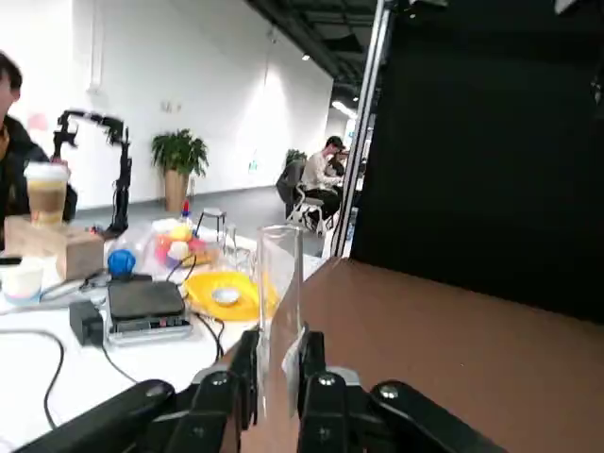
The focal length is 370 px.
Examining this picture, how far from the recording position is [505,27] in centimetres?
108.6

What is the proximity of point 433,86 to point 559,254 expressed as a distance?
664 mm

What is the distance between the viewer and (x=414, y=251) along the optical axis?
128.9 cm

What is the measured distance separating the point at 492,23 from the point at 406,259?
78.4 centimetres

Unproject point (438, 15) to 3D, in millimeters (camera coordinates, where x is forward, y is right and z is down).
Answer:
(1131, 420, -674)

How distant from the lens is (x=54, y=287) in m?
0.783

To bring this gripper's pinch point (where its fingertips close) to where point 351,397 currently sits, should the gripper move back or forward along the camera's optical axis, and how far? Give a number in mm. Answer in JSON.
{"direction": "back", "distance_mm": 48}

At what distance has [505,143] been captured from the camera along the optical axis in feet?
3.744

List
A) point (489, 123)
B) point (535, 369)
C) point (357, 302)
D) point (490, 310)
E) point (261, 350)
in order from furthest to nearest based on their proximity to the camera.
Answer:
point (489, 123), point (490, 310), point (357, 302), point (535, 369), point (261, 350)

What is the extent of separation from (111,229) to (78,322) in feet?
2.040

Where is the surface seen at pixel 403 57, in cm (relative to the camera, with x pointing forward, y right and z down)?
(118.8, 32.6, -57.0)

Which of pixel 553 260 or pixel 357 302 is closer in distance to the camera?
pixel 357 302

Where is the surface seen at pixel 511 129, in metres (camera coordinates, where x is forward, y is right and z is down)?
(1.128, 0.647, -0.316)

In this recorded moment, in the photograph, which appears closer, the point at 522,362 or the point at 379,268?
the point at 522,362

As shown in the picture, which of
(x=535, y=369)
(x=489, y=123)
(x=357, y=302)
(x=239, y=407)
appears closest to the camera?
(x=239, y=407)

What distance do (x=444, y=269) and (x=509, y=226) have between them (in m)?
0.249

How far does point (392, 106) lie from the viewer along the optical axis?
4.032 ft

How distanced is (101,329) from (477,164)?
1.130 m

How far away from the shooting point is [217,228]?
3.758ft

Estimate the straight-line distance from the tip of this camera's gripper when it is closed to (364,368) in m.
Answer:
0.577

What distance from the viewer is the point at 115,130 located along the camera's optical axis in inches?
45.73

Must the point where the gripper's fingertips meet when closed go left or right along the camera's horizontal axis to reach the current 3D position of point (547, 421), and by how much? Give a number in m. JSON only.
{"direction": "right", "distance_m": 0.420}

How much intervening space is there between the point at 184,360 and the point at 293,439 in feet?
1.776

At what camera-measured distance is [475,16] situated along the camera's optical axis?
3.619 feet

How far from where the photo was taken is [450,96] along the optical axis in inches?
45.98

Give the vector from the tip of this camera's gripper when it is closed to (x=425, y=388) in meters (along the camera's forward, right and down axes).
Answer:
(0.493, 0.225, 0.229)
